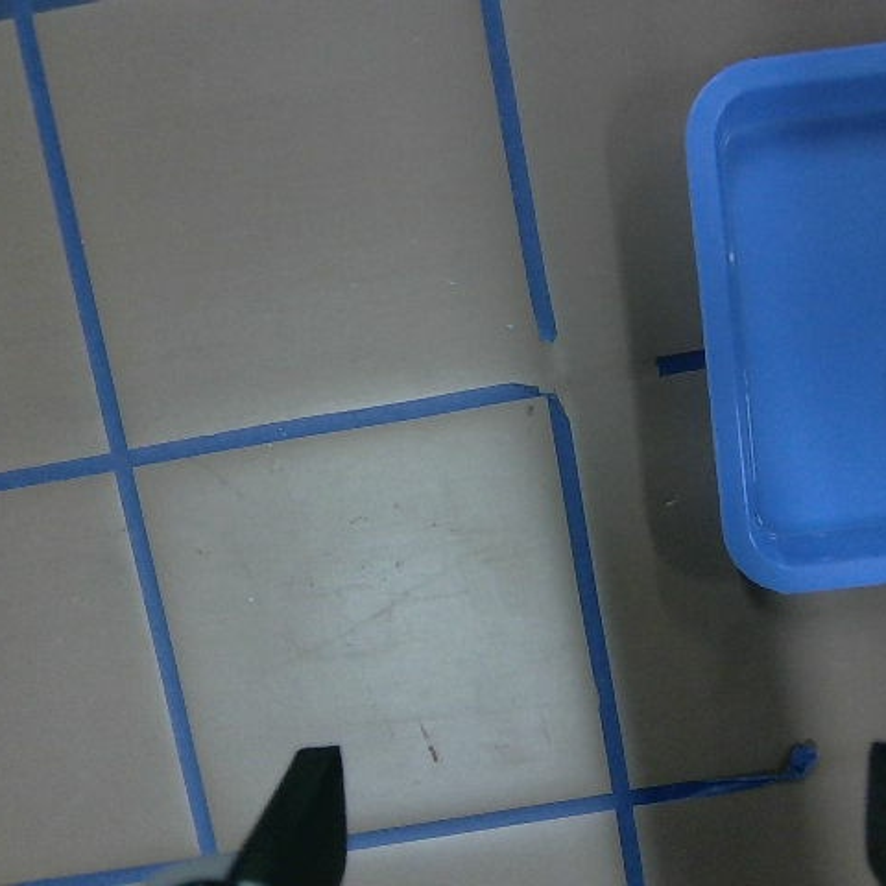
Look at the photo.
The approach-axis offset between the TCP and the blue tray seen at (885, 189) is 0.306 m.
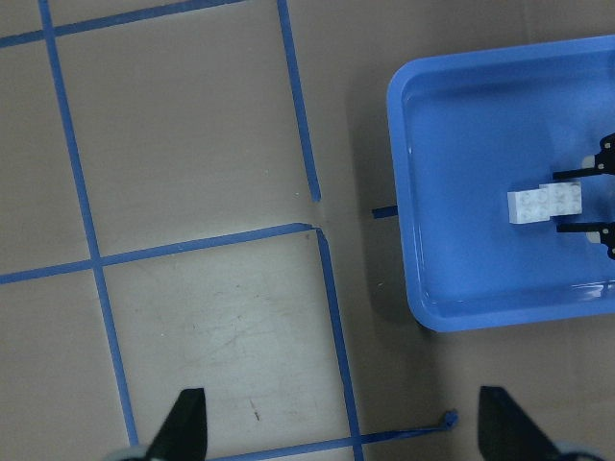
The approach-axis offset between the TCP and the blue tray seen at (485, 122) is 0.310 m.
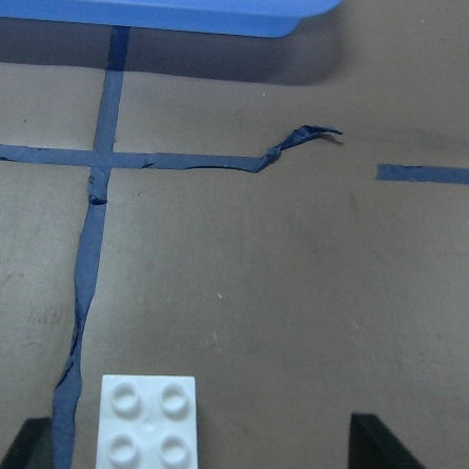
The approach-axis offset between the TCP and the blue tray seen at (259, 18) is 0.118 m.
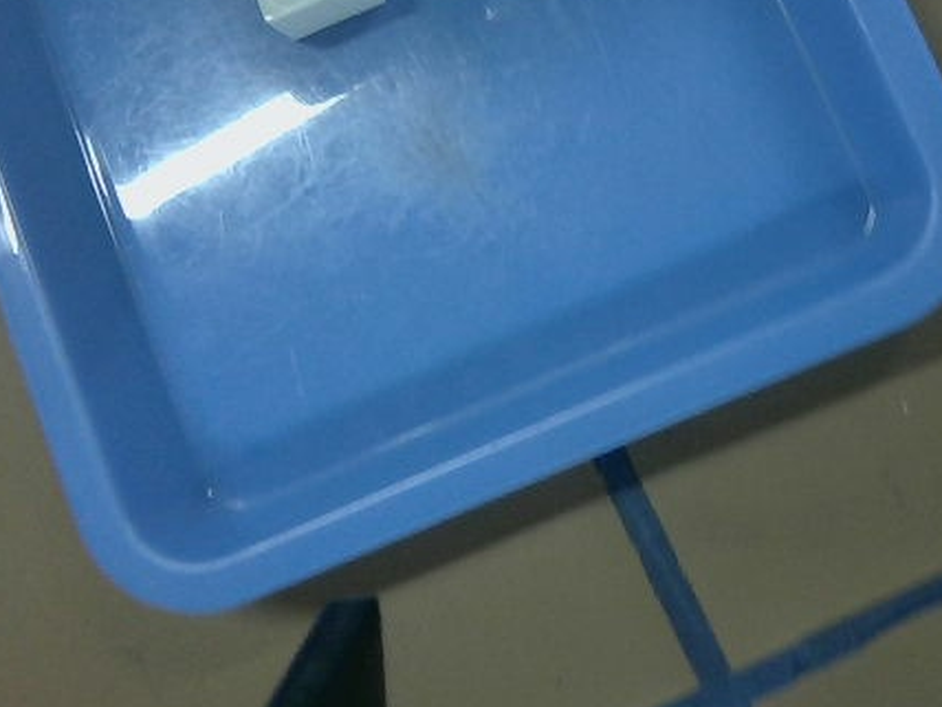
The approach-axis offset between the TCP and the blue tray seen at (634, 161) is 0.150 m.
